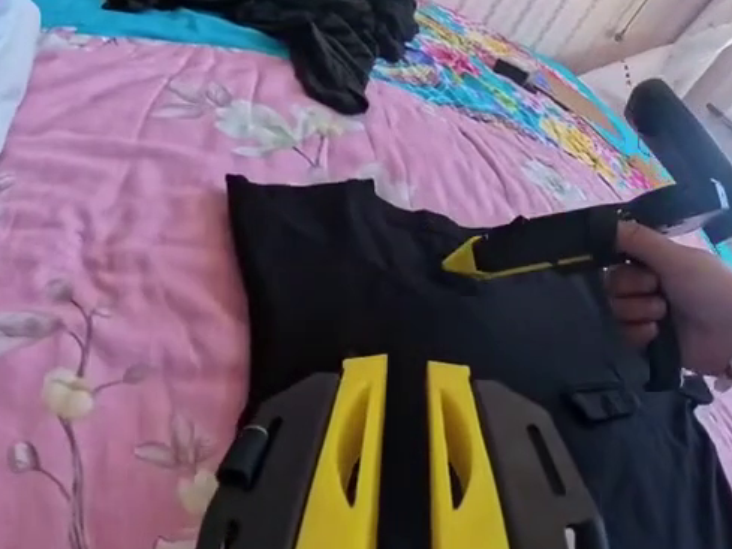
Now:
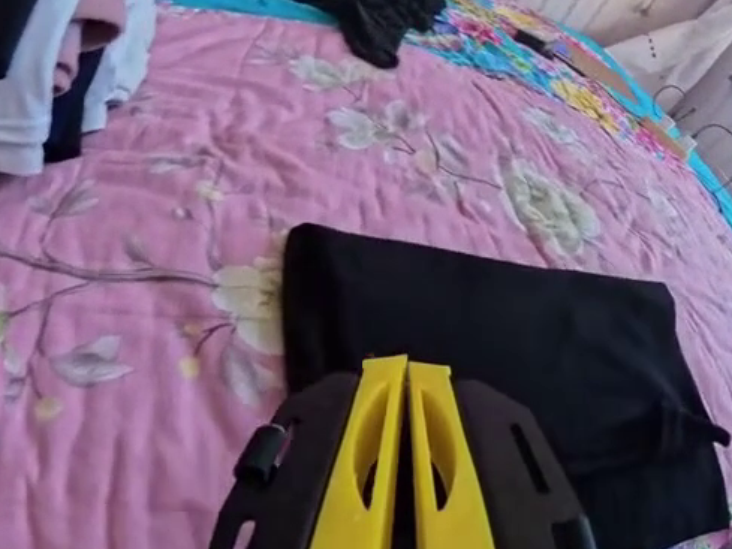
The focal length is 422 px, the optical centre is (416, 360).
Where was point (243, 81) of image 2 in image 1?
[144, 148]
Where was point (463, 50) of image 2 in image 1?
[441, 84]
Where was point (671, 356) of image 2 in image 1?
[725, 508]
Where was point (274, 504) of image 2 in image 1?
on the gripper
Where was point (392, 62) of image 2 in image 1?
[360, 105]
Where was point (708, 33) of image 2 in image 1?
[685, 58]
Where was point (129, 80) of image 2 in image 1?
out of view
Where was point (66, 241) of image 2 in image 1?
out of view
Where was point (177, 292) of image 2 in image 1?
out of view
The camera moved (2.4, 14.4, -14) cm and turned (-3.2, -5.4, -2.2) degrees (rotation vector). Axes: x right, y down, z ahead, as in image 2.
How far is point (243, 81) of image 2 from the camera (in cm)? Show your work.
Same point in image 1: (144, 148)
Lens distortion: too large to triangulate
Estimated depth: about 42.0 cm
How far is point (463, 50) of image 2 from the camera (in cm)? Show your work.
Same point in image 1: (441, 84)
Lens distortion: too large to triangulate
Estimated depth: about 76.4 cm
